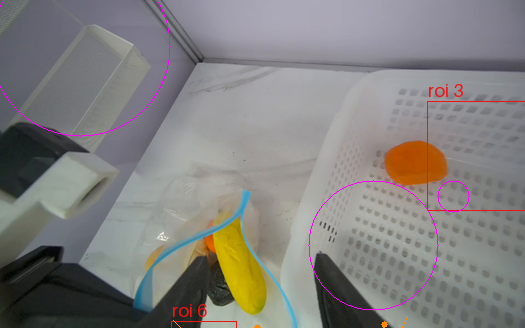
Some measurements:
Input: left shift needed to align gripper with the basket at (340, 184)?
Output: No.
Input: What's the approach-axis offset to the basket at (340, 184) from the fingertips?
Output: About 13.1 cm.
